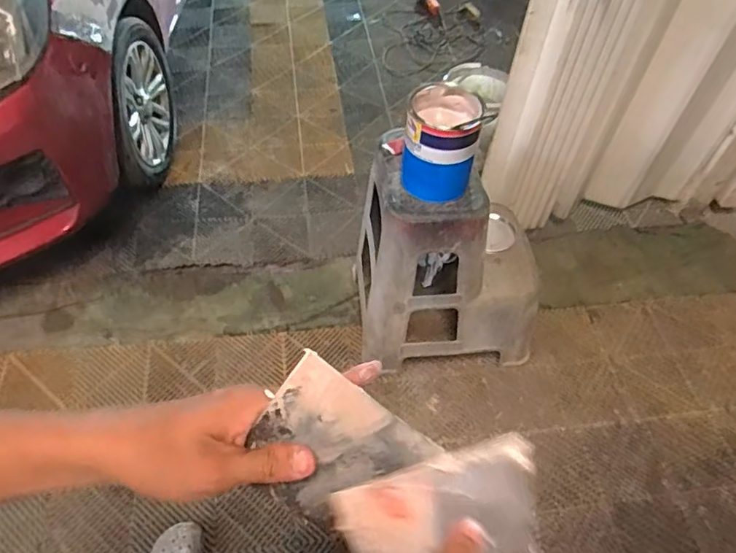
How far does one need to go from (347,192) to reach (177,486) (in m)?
1.790

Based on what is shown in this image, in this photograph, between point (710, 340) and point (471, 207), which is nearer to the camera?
point (471, 207)

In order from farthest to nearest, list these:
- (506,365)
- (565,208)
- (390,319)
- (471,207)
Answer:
(565,208) > (506,365) > (390,319) > (471,207)

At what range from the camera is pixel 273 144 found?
2227mm

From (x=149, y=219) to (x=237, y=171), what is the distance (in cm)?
39.5

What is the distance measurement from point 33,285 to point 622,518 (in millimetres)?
1835

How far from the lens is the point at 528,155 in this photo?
5.420 ft

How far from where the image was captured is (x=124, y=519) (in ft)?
4.453

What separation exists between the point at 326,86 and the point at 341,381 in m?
2.357

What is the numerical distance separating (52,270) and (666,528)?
192.6 cm

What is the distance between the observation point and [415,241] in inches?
49.78

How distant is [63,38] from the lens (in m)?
1.388

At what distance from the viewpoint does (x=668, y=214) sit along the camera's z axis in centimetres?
205.3

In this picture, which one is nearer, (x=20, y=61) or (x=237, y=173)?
(x=20, y=61)

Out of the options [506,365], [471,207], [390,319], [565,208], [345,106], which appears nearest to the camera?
[471,207]

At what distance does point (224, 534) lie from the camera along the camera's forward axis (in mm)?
1340

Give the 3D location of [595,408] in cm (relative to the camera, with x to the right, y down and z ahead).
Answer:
(66.6, 38.7, 160.4)

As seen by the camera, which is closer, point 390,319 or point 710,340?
point 390,319

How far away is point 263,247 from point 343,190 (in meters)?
0.385

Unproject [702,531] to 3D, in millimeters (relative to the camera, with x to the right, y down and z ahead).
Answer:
(854, 651, 1401)

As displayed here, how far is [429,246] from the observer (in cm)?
126.5

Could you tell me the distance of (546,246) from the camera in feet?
6.481

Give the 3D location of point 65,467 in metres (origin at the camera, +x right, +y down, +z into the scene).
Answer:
(-0.185, 0.117, 0.335)
